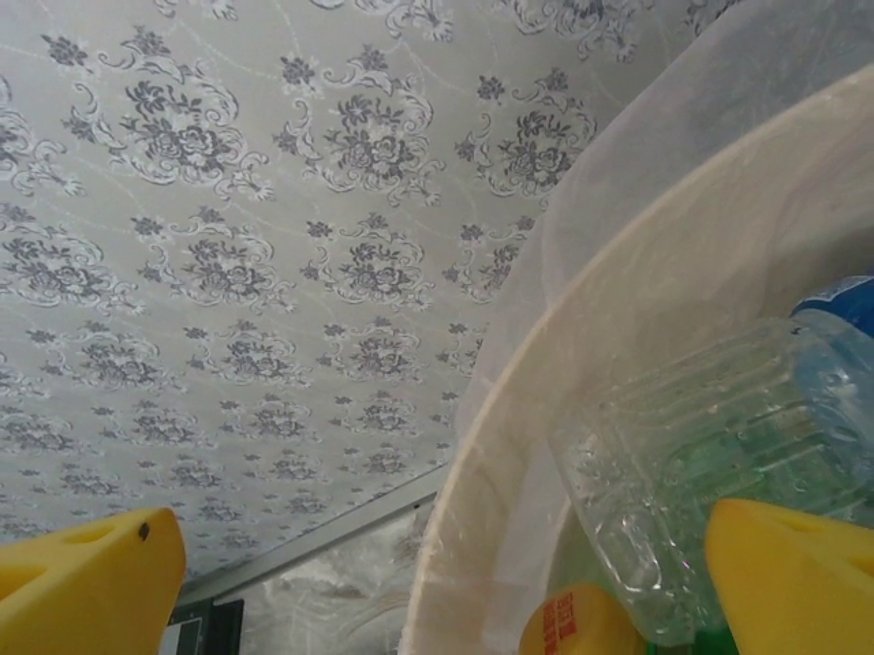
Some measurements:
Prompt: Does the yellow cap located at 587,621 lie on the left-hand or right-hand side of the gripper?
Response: right

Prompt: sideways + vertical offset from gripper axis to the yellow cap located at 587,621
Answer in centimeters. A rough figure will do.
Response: right: 4 cm / down: 5 cm

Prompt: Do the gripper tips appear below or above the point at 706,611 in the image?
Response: above

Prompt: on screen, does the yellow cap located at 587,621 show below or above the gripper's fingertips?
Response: below

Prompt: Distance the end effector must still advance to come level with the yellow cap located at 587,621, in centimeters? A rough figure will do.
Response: 2 cm

